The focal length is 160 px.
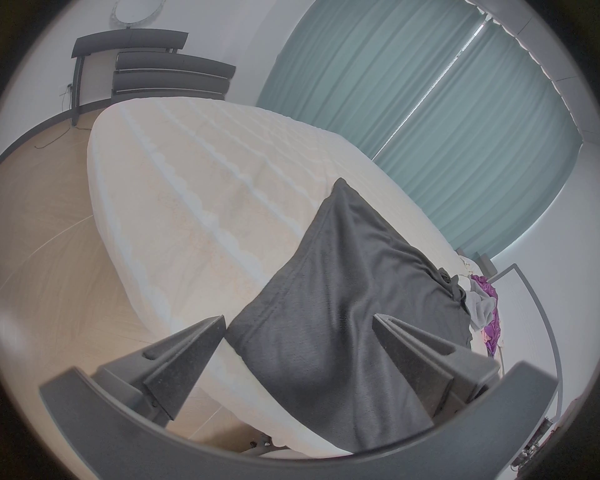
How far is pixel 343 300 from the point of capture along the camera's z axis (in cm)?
14.8

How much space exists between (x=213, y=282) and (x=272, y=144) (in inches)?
12.23

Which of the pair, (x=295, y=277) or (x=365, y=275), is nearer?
(x=295, y=277)

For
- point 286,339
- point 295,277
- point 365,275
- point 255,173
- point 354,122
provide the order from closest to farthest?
1. point 286,339
2. point 295,277
3. point 365,275
4. point 255,173
5. point 354,122

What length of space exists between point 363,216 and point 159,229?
303 millimetres

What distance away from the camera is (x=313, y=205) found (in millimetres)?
241

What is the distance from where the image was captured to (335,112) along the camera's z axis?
4.547ft

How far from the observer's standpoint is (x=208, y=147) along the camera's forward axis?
0.200 metres

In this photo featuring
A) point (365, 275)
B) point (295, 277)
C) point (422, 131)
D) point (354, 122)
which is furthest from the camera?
point (354, 122)

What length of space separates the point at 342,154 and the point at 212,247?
645 mm

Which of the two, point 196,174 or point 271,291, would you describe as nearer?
point 271,291

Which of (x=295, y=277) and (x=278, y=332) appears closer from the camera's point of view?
(x=278, y=332)

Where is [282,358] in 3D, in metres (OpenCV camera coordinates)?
(-0.012, 0.082, 0.095)

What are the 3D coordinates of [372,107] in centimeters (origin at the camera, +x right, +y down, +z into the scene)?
(68.0, -124.6, 118.6)

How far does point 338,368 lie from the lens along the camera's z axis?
105 mm

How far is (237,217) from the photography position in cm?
15.6

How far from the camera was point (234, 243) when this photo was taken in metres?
0.139

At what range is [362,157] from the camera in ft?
2.834

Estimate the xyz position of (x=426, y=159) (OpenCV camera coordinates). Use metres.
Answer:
(1.156, -0.731, 1.154)

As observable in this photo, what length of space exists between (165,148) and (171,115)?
0.446ft

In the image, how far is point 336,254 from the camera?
18.2cm

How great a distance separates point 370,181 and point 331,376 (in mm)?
598
